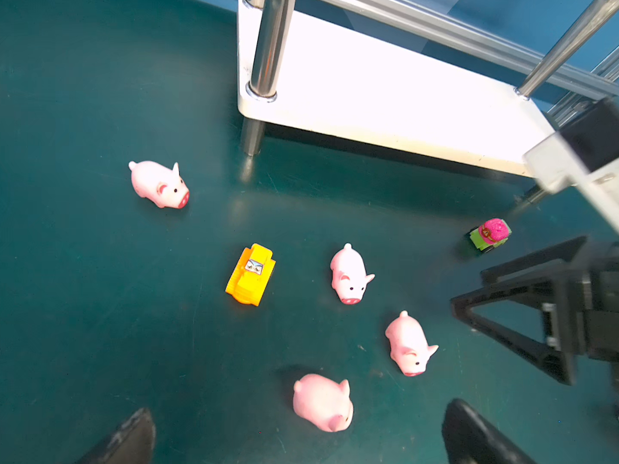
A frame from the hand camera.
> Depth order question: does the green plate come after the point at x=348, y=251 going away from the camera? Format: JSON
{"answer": null}
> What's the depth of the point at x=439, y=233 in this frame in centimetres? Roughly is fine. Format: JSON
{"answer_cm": 36}
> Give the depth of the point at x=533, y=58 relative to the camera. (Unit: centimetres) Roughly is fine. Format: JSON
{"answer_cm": 57}
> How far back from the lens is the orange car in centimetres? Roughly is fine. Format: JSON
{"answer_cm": 22}
